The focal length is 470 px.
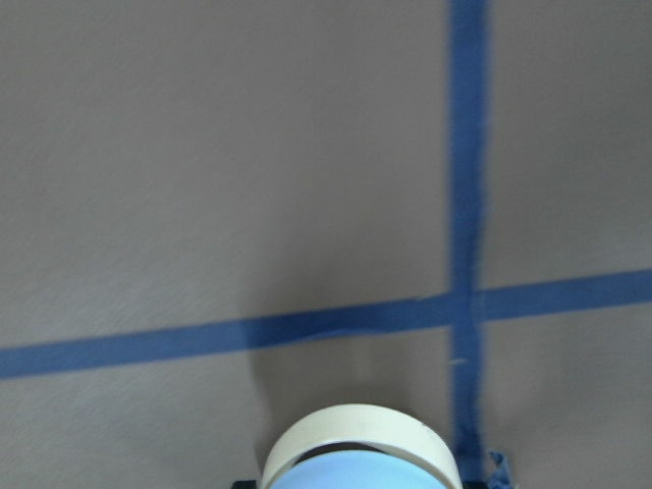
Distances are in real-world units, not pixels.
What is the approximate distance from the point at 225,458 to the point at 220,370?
0.036m

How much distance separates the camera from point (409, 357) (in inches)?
6.54

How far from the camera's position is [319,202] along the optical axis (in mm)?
157

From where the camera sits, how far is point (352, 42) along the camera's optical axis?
14.9cm

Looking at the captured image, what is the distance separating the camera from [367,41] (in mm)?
149

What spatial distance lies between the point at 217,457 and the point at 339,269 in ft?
0.278

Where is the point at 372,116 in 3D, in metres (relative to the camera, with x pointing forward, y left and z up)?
(0.153, -0.015, 0.042)

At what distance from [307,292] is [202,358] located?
0.144ft

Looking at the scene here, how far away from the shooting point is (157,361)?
167mm

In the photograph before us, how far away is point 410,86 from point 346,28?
27 millimetres

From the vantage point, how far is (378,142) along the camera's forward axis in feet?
0.507

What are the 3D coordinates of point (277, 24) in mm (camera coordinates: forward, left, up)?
(148, 15, 70)

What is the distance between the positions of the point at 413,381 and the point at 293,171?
0.084m

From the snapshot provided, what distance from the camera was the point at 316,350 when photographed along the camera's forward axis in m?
0.166

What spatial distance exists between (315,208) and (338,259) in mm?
19

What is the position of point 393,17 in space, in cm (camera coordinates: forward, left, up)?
(14.7, -2.1, 7.1)

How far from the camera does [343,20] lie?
14.8cm

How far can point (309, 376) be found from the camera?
0.550 ft
